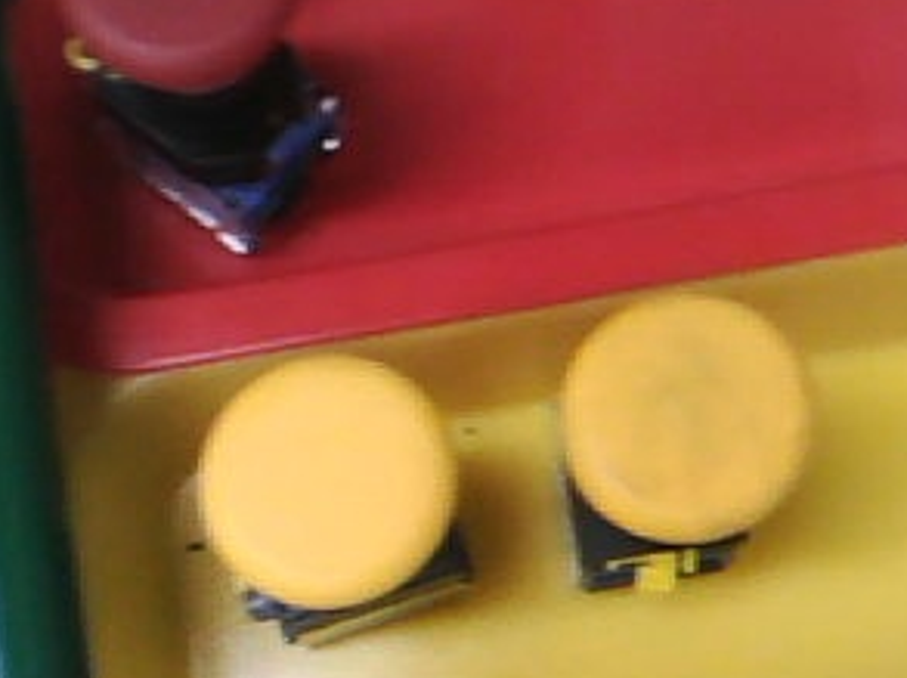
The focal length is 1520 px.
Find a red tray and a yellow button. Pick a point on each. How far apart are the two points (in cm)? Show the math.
Red tray: pixel (828, 57), depth ≈ 31.1 cm
Yellow button: pixel (326, 462), depth ≈ 22.5 cm
Offset across the image ≈ 13.0 cm
Depth offset = 31.1 - 22.5 = 8.6 cm
Distance = √(offset across the image² + depth offset²) = √(13.0² + 8.6²) = 15.6 cm
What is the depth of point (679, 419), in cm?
22.7
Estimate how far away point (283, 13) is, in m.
0.239
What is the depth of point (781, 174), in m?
0.306
